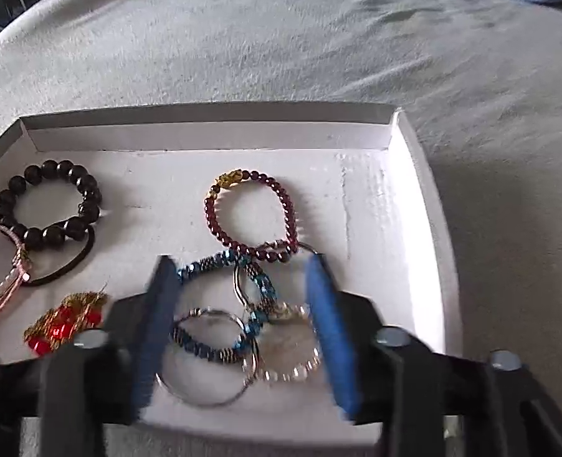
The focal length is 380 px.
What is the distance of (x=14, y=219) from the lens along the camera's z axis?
0.698ft

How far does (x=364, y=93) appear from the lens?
31.0cm

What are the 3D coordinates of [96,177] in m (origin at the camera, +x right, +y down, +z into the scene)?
(-0.130, -0.033, 0.247)

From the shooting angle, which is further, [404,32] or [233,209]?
[404,32]

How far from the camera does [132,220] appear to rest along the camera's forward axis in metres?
0.221

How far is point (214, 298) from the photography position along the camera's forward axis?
186mm

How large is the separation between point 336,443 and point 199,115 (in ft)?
0.677

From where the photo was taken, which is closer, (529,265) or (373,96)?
(529,265)

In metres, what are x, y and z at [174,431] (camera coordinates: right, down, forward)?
(-0.042, 0.088, 0.143)

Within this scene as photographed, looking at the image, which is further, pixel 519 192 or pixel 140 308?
pixel 519 192

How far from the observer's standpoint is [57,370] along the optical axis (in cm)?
6.4

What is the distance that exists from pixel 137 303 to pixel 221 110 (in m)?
0.173

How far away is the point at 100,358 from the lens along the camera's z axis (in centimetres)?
7.1

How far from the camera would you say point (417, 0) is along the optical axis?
1.604 ft

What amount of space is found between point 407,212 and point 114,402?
176 millimetres

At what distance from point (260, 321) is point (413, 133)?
13.2 cm

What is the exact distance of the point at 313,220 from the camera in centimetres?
21.4
